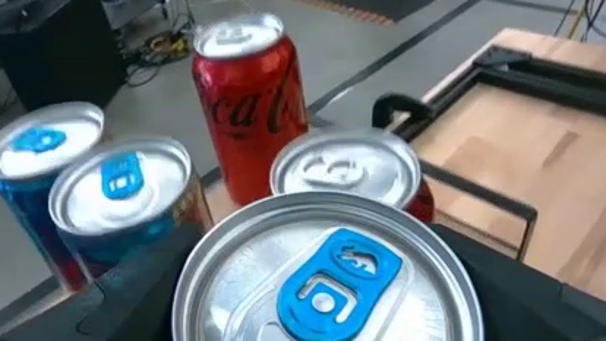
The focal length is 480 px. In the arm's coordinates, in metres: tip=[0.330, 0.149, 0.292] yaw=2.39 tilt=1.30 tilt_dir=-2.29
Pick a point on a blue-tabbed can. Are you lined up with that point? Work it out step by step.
Blue-tabbed can: pixel (331, 315)
Going straight down, the gripper lands at: (313, 243)
Gap right in the image: about 0.002 m
Gap up in the image: about -0.030 m
Image right, in the arm's axes = (cos(yaw), sin(yaw)) = (cos(2.39), sin(2.39)) = (-0.731, 0.683)
Image up, in the arm's axes = (-sin(yaw), cos(yaw)) = (-0.683, -0.731)
Move = gap right * image right + gap up * image up = 0.002 * (-0.731, 0.683) + (-0.030) * (-0.683, -0.731) = (0.019, 0.023) m
Goal = tip + move = (0.330, 0.149) + (0.019, 0.023) = (0.349, 0.172) m
Distance to move = sqrt(0.019^2 + 0.023^2) = 0.030 m
Lined up (within 0.02 m)? 0.030 >= 0.02, so no
